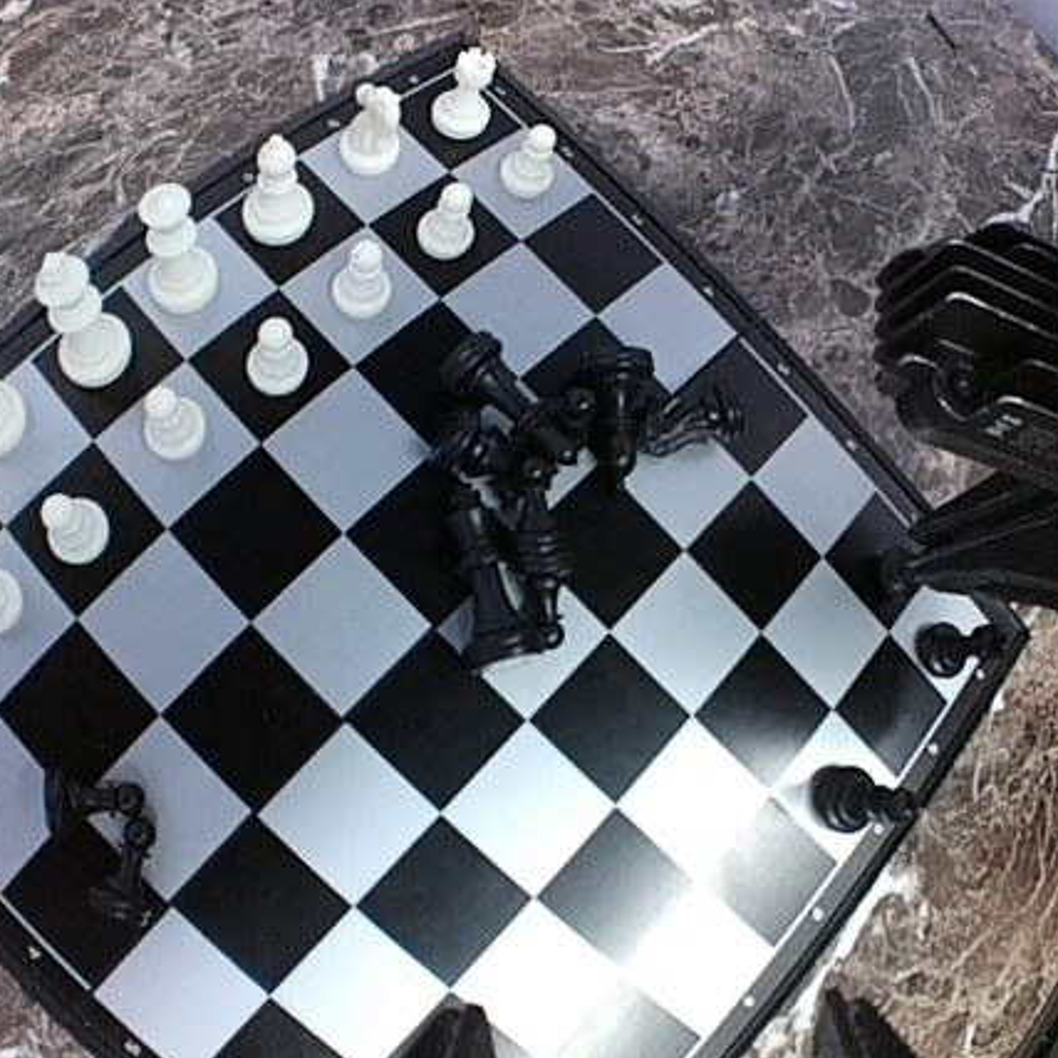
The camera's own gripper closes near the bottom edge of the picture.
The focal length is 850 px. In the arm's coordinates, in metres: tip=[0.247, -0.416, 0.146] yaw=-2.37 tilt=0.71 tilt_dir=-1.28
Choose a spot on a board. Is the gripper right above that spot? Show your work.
Board: pixel (571, 843)
Where the gripper would land: (480, 904)
Gap right in the picture ≈ 0.023 m
Gap up in the picture ≈ 0.014 m
Picture right, in the arm's axes = (cos(yaw), sin(yaw)) = (cos(-2.37), sin(-2.37)) = (-0.717, -0.697)
Picture up, in the arm's axes = (-sin(yaw), cos(yaw)) = (0.697, -0.717)
Move = gap right × picture right + gap up × picture up = 0.023 × (-0.717, -0.697) + 0.014 × (0.697, -0.717) = (-0.007, -0.026) m
New position = tip + move = (0.247, -0.416) + (-0.007, -0.026) = (0.240, -0.442) m
Distance to move = √((-0.007)² + (-0.026)²) = 0.027 m
Lined up (within 0.02 m)? 0.027 ≥ 0.02, so no
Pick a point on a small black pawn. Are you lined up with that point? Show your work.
Small black pawn: pixel (846, 799)
Where the gripper would land: (480, 904)
Gap right in the picture ≈ 0.098 m
Gap up in the picture ≈ 0.022 m
Picture right, in the arm's axes = (cos(yaw), sin(yaw)) = (cos(-2.37), sin(-2.37)) = (-0.717, -0.697)
Picture up, in the arm's axes = (-sin(yaw), cos(yaw)) = (0.697, -0.717)
Move = gap right × picture right + gap up × picture up = 0.098 × (-0.717, -0.697) + 0.022 × (0.697, -0.717) = (-0.055, -0.084) m
New position = tip + move = (0.247, -0.416) + (-0.055, -0.084) = (0.192, -0.500) m
Distance to move = √((-0.055)² + (-0.084)²) = 0.100 m
Lined up (within 0.02 m)? 0.100 ≥ 0.02, so no
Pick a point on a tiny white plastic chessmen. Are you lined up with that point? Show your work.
Tiny white plastic chessmen: pixel (187, 278)
Where the gripper would land: (480, 904)
Gap right in the picture ≈ -0.083 m
Gap up in the picture ≈ 0.151 m
Picture right, in the arm's axes = (cos(yaw), sin(yaw)) = (cos(-2.37), sin(-2.37)) = (-0.717, -0.697)
Picture up, in the arm's axes = (-sin(yaw), cos(yaw)) = (0.697, -0.717)
Move = gap right × picture right + gap up × picture up = -0.083 × (-0.717, -0.697) + 0.151 × (0.697, -0.717) = (0.165, -0.050) m
New position = tip + move = (0.247, -0.416) + (0.165, -0.050) = (0.412, -0.466) m
Distance to move = √(0.165² + (-0.050)²) = 0.172 m
Lined up (within 0.02 m)? 0.172 ≥ 0.02, so no
